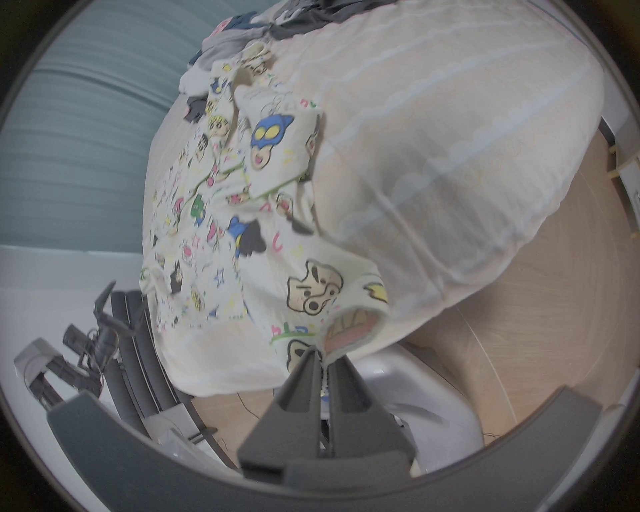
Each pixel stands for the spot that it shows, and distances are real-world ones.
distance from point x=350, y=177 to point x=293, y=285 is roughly 98 millimeters
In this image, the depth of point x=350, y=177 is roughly 135 millimeters.
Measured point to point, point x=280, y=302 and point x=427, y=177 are 147 millimeters apart.
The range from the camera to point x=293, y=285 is 126 millimeters.
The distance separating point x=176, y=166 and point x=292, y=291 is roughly 468 millimeters.
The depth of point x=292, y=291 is 126 millimeters.
